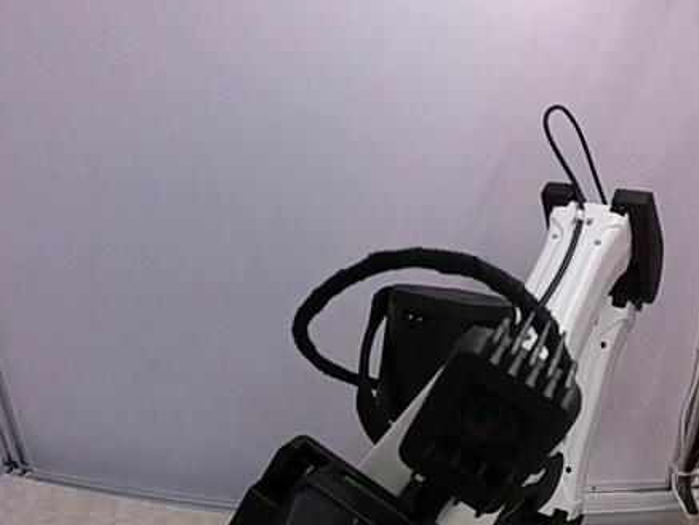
[request] 50 inches — is the surface at (144, 396) closer than that to the camera?
1. Yes
2. No
[reply] 1.
[request] What's the z-distance of the surface at (160, 319) from the camera?
1. 6.7 inches
2. 27.5 inches
3. 13.6 inches
[reply] 2.
[request] Taking 4 inches as the threshold, is the surface at (405, 512) beyond it from the camera?
1. Yes
2. No
[reply] 1.
[request] Straight-line distance, the surface at (160, 319) to the surface at (405, 512)?
1. 42.9 inches
2. 23.3 inches
3. 6.9 inches
4. 12.7 inches
[reply] 2.
[request] What depth would a depth sensor at the camera report for the surface at (539, 431)?
1. 3.0 inches
2. 1.1 inches
3. 5.0 inches
4. 1.8 inches
[reply] 3.
[request] Could you tell me how far apart the surface at (539, 431) and the surface at (511, 456) really are?
[reply] 0.4 inches.
[request] Please report the distance between the lens and the surface at (35, 333).
1. 28.9 inches
2. 50.1 inches
[reply] 1.
[request] Quick one: depth of the surface at (511, 456)?
1. 5.2 inches
2. 7.9 inches
[reply] 1.
